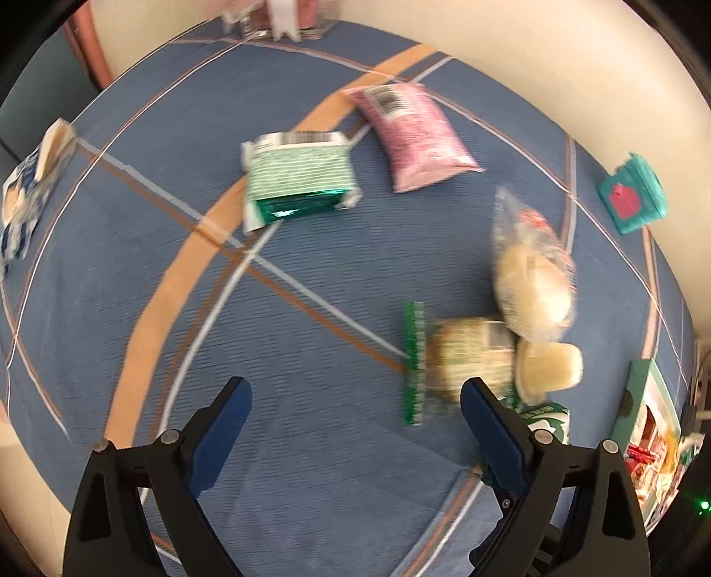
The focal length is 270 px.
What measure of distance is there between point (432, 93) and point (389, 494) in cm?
33.7

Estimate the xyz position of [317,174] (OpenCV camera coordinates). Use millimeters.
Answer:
(-21, -76, 145)

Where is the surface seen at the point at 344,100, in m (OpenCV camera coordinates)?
(-0.008, -0.176, 0.188)

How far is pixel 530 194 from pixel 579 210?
0.253 ft

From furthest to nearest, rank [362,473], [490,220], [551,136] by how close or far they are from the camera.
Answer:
[551,136] → [490,220] → [362,473]

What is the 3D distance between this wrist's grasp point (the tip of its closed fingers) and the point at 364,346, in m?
0.026

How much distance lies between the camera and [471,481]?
0.142 meters

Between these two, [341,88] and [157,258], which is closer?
[157,258]

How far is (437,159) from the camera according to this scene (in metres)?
0.155

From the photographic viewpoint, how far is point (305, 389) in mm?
145

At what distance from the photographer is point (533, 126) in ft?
0.714

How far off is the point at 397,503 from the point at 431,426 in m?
0.055

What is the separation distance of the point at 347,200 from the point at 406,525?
21.0 centimetres

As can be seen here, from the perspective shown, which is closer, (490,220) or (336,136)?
(336,136)

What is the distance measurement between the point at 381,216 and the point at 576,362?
6.23 inches

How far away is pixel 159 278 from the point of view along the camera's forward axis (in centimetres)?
14.5

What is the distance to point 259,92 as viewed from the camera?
185 millimetres

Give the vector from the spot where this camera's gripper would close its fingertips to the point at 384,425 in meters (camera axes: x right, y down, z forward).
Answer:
(0.017, 0.034, 0.015)

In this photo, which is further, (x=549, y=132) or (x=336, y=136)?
(x=549, y=132)

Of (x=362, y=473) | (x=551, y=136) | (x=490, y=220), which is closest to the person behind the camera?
(x=362, y=473)

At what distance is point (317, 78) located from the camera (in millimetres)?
195

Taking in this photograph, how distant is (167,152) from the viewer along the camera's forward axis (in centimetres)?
16.4

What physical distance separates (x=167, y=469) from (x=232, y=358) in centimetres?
9.6

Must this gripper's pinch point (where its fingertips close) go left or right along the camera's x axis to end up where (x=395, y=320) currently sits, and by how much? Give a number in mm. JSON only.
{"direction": "right", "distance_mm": 24}

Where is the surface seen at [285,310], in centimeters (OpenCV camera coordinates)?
(-3.9, 0.3, 15.2)

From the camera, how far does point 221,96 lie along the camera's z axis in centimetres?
18.1

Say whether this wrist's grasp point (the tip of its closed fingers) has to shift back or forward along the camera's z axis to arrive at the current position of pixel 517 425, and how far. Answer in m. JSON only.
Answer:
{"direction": "back", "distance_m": 0.059}
